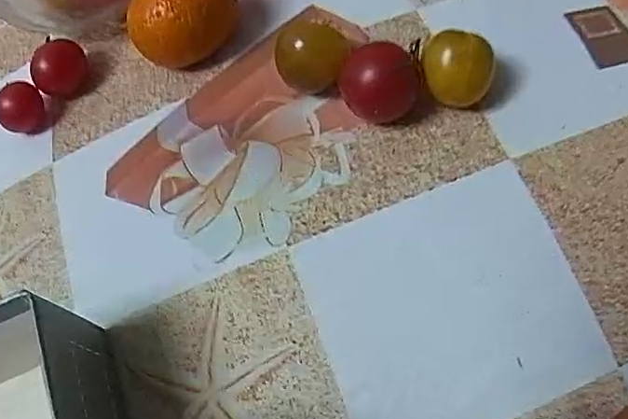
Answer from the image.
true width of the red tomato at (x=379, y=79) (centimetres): 2.2
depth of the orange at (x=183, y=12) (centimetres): 15.8
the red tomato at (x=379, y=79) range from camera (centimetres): 14.5
